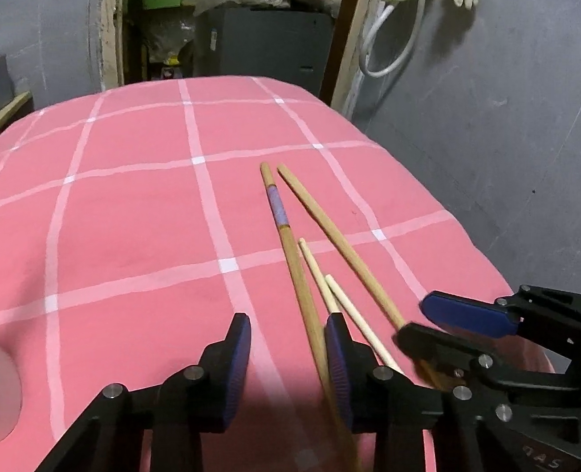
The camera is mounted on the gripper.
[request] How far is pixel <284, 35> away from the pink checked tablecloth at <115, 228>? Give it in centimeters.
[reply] Best guess: 111.9 cm.
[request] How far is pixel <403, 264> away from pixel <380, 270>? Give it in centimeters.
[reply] Best guess: 2.1 cm.
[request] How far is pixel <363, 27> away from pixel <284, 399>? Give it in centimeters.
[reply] Best guess: 91.0 cm.
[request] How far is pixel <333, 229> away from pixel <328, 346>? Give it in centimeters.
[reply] Best guess: 8.0 cm.
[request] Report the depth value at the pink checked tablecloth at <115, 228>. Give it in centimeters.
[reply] I'd estimate 14.2 cm.
